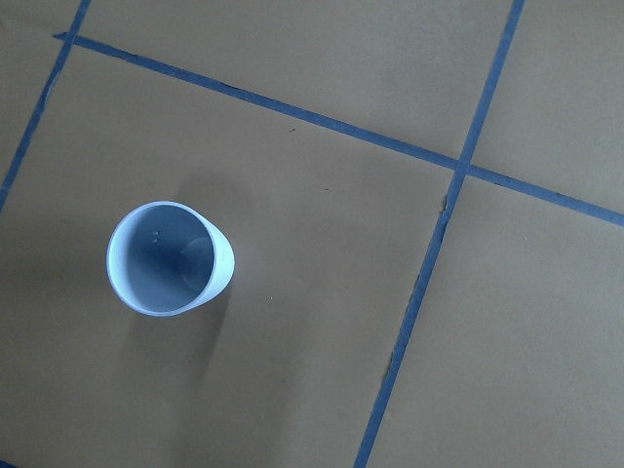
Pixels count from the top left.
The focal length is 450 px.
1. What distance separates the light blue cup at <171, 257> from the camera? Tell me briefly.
About 0.405 m.
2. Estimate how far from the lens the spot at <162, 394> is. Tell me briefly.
Roughly 0.404 m from the viewpoint.
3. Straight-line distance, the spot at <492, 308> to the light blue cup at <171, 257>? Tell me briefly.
Somewhere around 0.289 m.
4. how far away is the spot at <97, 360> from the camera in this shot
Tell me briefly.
Roughly 0.410 m.
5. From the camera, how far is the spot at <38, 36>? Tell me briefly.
About 0.446 m.
